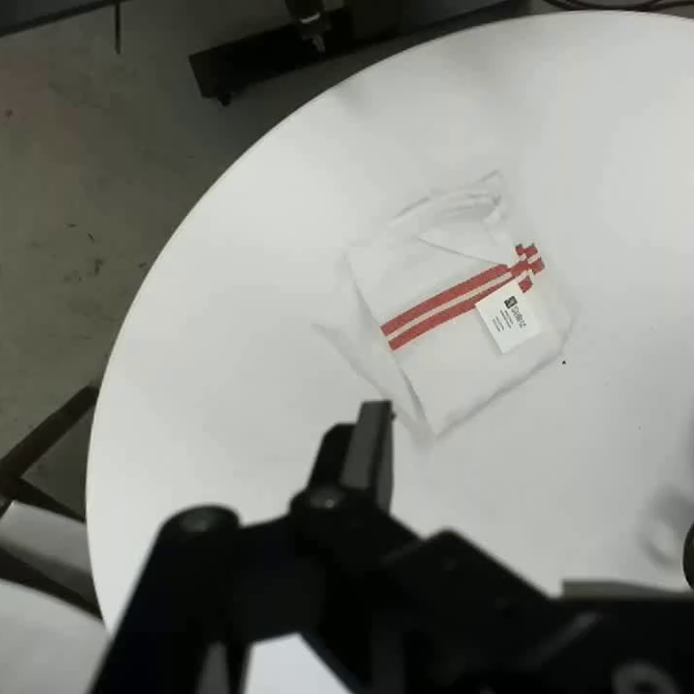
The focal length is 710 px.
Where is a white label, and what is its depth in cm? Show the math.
Location: (507, 306)
Endpoints: (496, 290), (525, 340)
Size in pixels = sqrt((525 - 496)^2 + (340 - 290)^2) = 58 px
Physical size: about 5.1 cm
Distance from the camera = focal length * physical size / size in pixels = 710 * 5.1 / 58 = 62.4 cm
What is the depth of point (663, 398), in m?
0.65
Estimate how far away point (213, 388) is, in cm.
61.1
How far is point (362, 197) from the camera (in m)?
0.58
